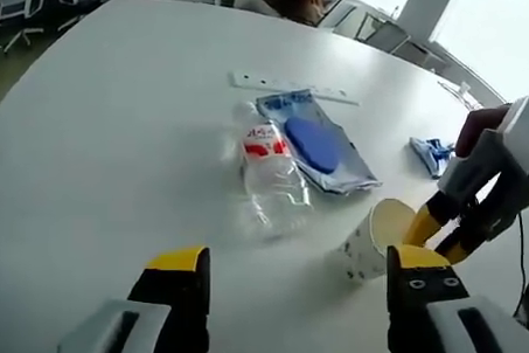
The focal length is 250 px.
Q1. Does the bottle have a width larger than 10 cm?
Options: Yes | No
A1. No

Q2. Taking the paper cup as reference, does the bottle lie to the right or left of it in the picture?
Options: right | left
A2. left

